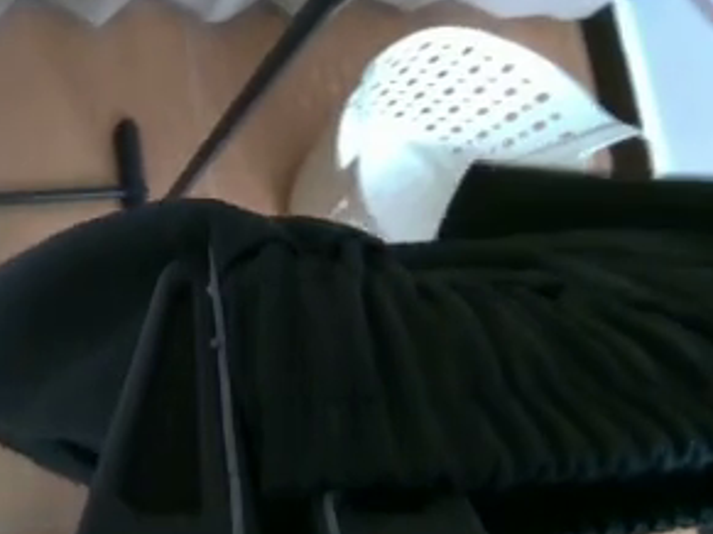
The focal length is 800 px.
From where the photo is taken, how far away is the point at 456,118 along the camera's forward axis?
4.626 feet

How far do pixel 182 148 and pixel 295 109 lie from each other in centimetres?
22.5

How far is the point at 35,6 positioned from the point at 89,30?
0.314 feet

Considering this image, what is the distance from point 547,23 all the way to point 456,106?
462 mm

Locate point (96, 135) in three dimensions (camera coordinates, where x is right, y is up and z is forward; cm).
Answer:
(-42.3, 21.7, 126.5)

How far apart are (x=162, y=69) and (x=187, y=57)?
0.167ft

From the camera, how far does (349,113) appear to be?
1.121 meters

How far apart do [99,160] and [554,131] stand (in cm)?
70.8

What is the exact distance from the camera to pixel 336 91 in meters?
1.483

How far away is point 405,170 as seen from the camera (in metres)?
1.482

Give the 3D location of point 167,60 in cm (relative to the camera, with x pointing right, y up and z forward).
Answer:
(-32.3, 35.5, 135.1)

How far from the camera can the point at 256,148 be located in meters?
1.388

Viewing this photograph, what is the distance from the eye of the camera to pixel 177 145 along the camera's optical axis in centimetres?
132.5

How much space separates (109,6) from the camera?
1.243 m

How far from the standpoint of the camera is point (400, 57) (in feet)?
4.006

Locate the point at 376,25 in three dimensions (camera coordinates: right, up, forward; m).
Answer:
(0.026, 0.448, 1.554)

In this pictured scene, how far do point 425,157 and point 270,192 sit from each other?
11.46 inches

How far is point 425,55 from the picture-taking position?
1248 mm
